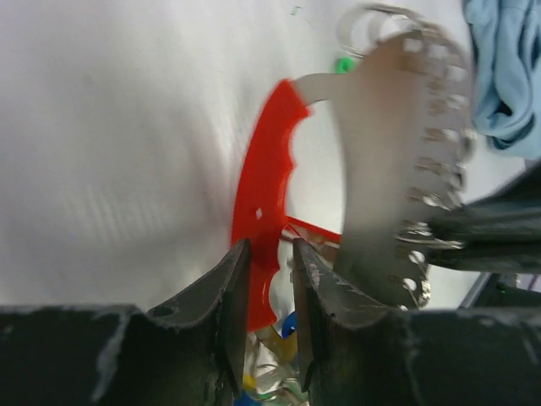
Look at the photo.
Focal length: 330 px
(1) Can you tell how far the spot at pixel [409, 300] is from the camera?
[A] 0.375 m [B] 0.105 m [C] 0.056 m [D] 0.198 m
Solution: B
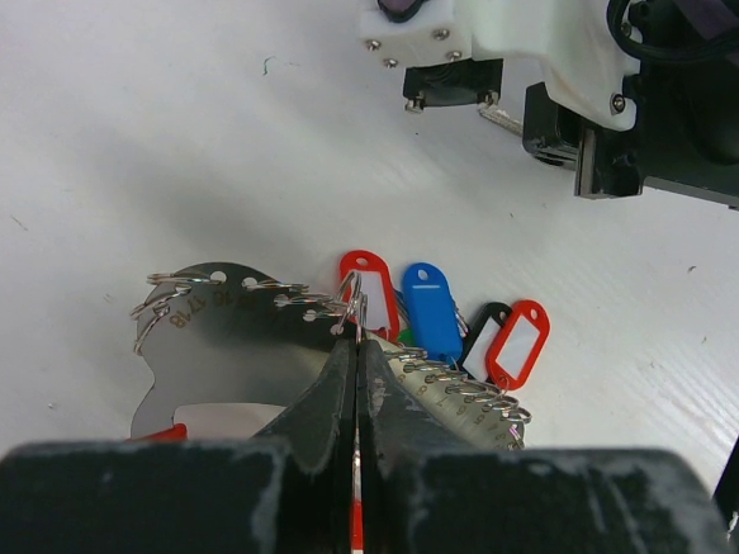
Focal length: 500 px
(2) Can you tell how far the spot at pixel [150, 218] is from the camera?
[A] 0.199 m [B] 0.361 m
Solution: A
